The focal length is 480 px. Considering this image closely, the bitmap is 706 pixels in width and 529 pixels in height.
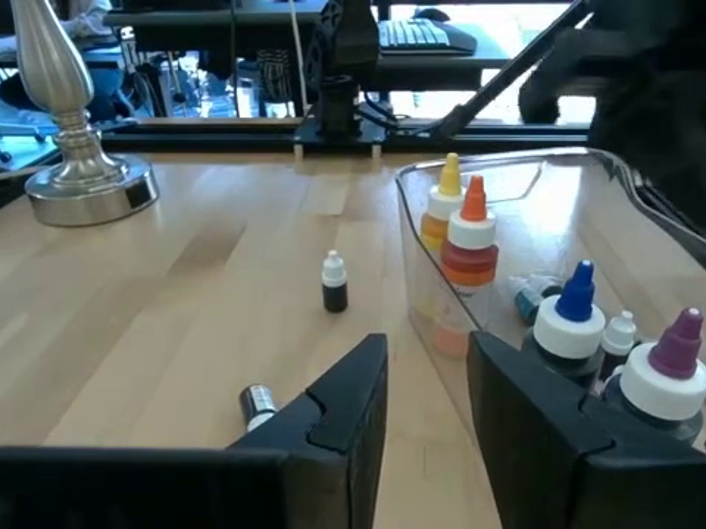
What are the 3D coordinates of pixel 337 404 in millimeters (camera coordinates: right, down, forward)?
(-2, 21, 70)

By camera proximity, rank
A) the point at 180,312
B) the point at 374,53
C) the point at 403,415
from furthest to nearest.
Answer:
the point at 374,53
the point at 180,312
the point at 403,415

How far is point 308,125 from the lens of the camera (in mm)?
706

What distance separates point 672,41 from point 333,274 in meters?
0.246

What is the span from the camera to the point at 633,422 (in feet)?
0.202

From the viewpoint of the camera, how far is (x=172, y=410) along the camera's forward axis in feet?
0.961

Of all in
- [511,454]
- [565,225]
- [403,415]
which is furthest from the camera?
[565,225]

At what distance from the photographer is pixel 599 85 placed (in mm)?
227

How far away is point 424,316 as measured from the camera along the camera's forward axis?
0.343m

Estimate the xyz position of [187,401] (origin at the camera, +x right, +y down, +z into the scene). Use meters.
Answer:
(-0.103, 0.086, 0.298)

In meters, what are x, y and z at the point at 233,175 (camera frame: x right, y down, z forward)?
(-0.154, -0.115, 0.622)

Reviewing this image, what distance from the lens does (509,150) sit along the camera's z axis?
0.664 metres

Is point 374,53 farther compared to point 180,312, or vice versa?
point 374,53

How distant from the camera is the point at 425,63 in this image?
3.076 ft

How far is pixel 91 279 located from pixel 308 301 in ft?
0.642

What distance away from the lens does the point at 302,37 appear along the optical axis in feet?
3.048

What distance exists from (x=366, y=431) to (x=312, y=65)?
618 mm

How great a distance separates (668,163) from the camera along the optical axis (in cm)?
24.5

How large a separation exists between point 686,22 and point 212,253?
0.388 meters

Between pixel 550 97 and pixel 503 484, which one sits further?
pixel 550 97

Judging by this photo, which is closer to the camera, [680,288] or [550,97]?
[550,97]

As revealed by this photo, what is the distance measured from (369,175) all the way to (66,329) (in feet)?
1.247

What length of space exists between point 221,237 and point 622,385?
0.383 meters
